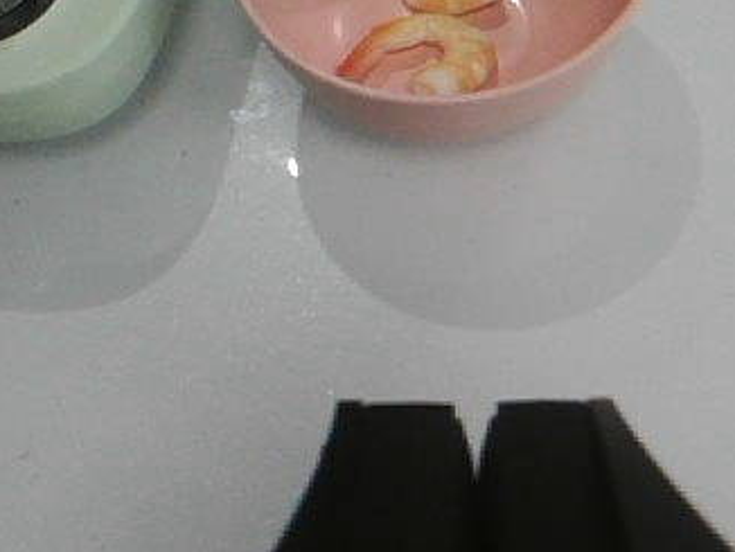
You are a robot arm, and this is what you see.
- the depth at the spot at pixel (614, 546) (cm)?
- 8.7 cm
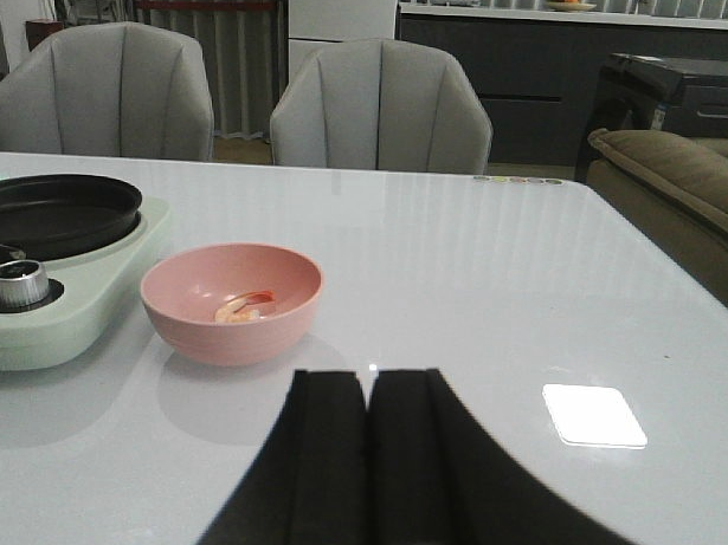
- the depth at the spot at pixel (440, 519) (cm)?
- 7.4 cm
